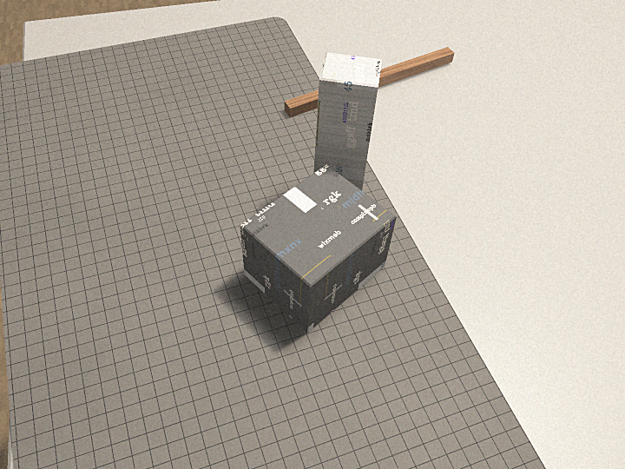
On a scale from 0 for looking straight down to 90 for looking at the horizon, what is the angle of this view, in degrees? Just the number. 37
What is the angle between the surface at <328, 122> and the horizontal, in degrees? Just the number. 90
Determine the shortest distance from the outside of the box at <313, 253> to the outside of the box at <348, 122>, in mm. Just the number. 7
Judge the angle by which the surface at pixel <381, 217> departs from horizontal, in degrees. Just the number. 0
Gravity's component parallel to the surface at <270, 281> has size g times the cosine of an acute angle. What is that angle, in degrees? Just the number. 0
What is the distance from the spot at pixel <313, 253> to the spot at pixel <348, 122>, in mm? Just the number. 72
